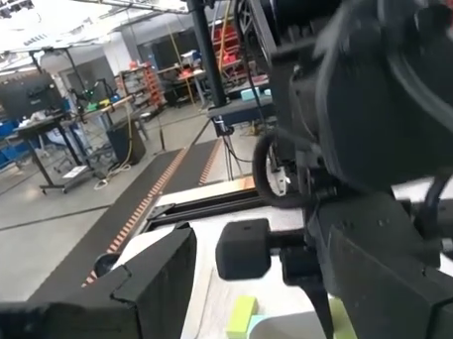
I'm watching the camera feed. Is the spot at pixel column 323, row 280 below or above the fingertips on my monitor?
below
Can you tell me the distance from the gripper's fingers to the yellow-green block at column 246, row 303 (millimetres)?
379 mm
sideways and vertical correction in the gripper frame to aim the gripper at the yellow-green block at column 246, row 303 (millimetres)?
5 mm right and 263 mm down
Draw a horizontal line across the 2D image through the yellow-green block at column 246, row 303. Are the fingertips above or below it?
above
